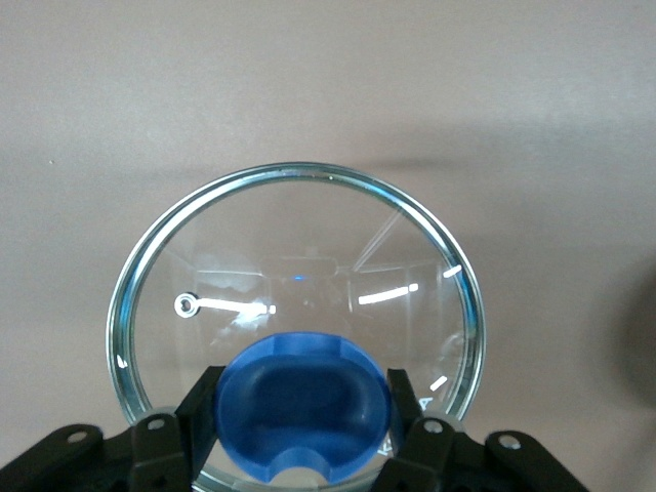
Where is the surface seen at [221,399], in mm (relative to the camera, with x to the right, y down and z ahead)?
(-36, 50, 132)

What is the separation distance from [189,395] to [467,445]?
0.088 meters

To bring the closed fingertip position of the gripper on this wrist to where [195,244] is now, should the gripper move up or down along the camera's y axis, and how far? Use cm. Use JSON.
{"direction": "up", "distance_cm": 6.7}

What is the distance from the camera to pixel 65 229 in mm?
330

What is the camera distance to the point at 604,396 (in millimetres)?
373

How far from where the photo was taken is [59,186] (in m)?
0.321

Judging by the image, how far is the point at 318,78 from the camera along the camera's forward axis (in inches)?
11.75

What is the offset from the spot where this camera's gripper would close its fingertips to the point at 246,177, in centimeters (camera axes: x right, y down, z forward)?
(-2.7, -9.4, 1.0)

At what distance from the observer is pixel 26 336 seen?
1.176 ft

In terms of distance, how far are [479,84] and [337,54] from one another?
0.358 ft

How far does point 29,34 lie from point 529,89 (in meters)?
0.375

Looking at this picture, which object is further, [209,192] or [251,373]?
[209,192]

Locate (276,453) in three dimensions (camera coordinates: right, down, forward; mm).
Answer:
(-19, 71, 137)

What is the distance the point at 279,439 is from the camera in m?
0.137

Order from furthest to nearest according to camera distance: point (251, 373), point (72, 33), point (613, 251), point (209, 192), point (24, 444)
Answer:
point (24, 444) > point (613, 251) > point (72, 33) > point (209, 192) > point (251, 373)

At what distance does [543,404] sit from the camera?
375 millimetres

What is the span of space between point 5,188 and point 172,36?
186mm

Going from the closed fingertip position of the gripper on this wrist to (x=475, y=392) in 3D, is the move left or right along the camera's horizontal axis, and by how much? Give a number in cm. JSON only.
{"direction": "right", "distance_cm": 8.1}

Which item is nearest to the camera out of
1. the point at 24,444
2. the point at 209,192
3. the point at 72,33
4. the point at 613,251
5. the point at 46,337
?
the point at 209,192

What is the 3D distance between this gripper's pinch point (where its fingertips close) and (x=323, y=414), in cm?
2.9

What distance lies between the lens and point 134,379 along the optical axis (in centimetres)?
17.8

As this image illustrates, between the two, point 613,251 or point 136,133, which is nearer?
point 136,133

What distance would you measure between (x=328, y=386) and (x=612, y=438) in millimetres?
397

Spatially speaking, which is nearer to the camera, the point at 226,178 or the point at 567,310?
the point at 226,178

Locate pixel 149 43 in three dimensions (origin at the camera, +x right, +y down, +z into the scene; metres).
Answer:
(-0.135, -0.153, 0.292)

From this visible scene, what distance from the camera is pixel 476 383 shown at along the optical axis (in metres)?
0.193

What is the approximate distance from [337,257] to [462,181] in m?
0.118
